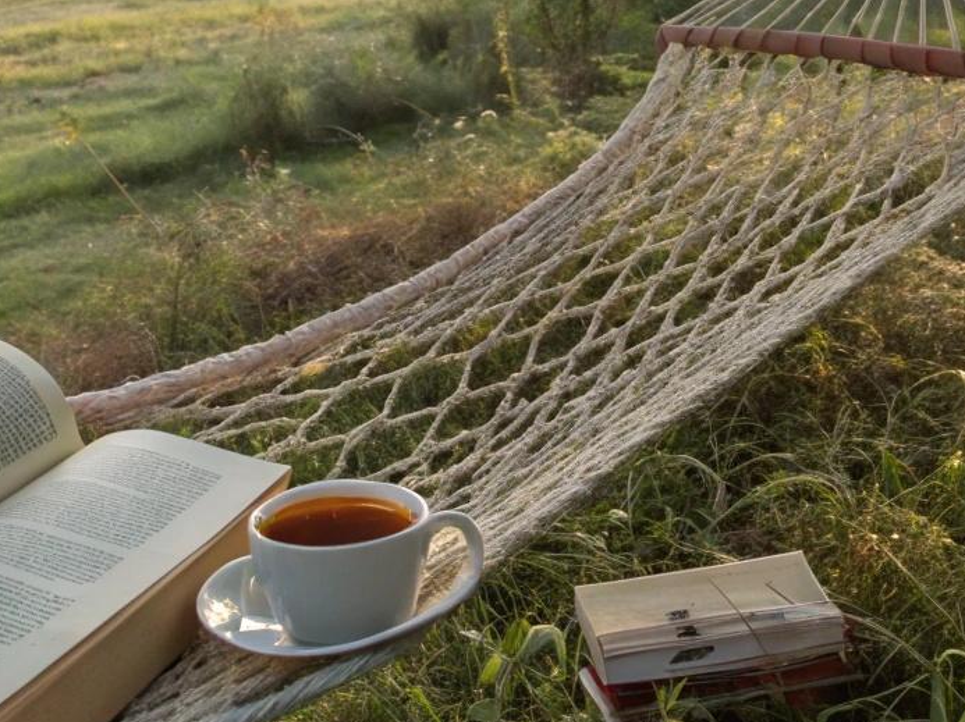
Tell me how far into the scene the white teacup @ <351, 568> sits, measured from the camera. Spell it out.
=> Seventy-eight centimetres.
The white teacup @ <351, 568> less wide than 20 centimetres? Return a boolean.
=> True
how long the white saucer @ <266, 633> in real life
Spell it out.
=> Fourteen centimetres.
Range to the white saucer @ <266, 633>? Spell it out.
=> Eighty-one centimetres.
